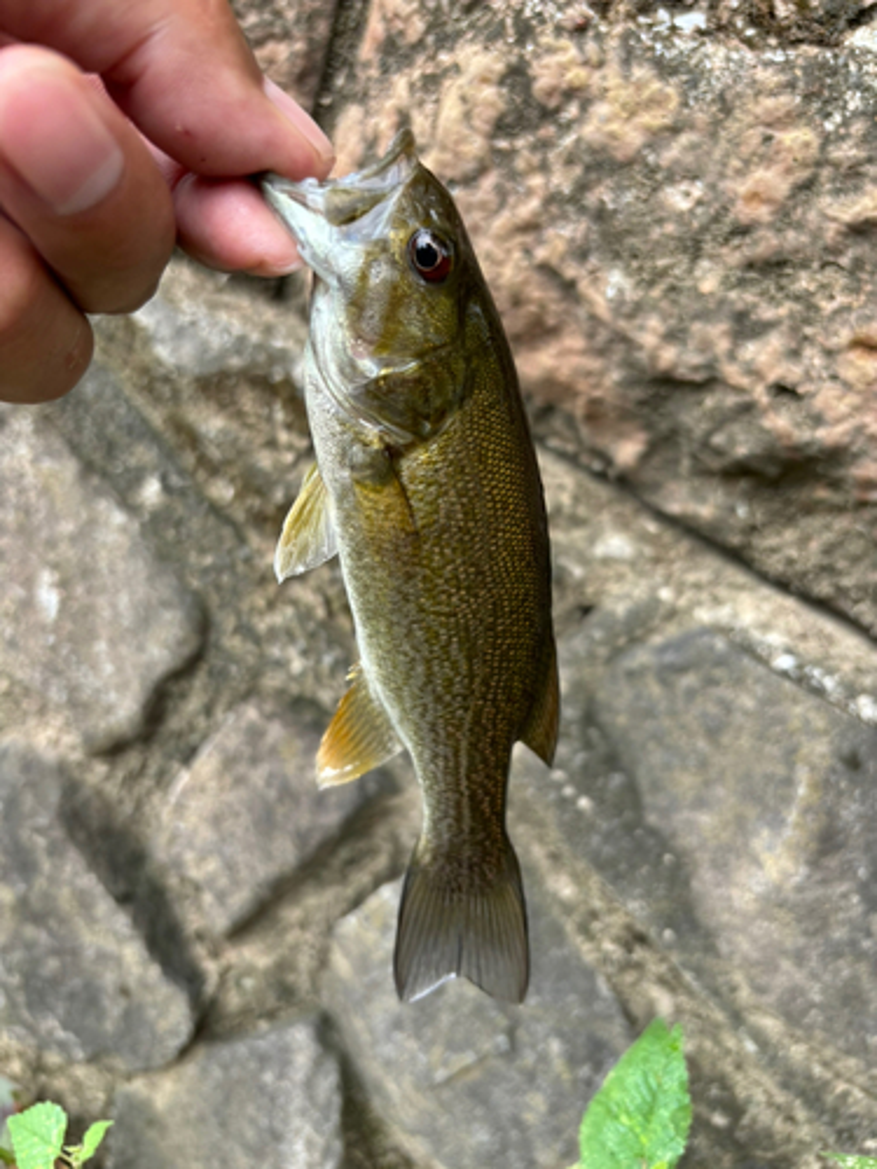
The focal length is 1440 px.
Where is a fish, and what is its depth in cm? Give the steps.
Location: (424, 550)
Edges: (396, 136), (487, 992)
Size in pixels = √((487 − 396)² + (992 − 136)²) = 861 px
True size ≈ 14.5 cm
Depth = focal length × true size ÷ size in pixels = 1440 × 14.5 ÷ 861 = 24.3 cm
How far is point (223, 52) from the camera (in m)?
0.222
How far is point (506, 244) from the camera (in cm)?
27.3
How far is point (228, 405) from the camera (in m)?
0.308
